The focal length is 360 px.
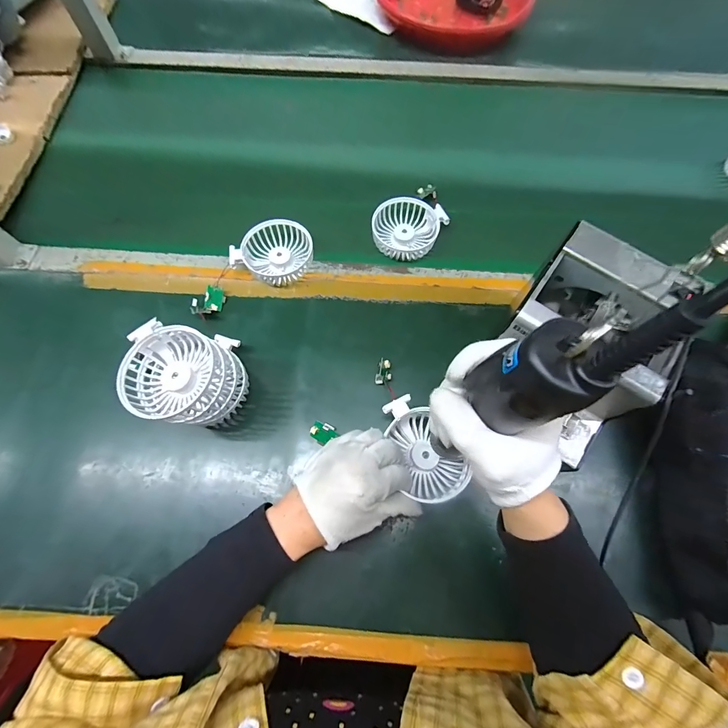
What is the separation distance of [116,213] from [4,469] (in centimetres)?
38.0

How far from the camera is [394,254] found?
0.482 metres

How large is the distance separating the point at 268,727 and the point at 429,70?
83.6 centimetres

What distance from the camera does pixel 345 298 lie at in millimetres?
458

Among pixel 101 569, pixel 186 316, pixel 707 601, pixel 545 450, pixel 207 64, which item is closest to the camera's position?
pixel 545 450

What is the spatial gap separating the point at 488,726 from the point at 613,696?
0.084 m

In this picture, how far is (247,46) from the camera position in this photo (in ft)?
2.167

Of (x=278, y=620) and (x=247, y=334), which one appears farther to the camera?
(x=247, y=334)

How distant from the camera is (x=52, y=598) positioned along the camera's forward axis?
348mm

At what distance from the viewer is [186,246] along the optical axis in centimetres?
53.0

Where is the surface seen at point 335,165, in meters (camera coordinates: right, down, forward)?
(-0.042, -0.291, 0.523)

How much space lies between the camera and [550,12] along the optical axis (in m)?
0.632

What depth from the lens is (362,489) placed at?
0.941 ft

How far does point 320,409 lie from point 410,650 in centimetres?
24.8

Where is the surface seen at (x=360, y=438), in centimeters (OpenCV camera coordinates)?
(-0.3, 6.9, 32.9)

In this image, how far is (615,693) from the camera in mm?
231

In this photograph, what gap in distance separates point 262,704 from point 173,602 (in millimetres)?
107

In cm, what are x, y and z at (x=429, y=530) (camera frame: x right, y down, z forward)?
(6.8, 17.1, 36.8)

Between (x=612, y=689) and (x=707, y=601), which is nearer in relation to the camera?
(x=612, y=689)

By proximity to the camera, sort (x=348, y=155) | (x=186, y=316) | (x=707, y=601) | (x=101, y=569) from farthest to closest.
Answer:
(x=348, y=155)
(x=186, y=316)
(x=101, y=569)
(x=707, y=601)

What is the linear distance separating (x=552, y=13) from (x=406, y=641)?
97.7cm

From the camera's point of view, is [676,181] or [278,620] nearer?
[278,620]

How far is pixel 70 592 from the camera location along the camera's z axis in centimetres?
35.0
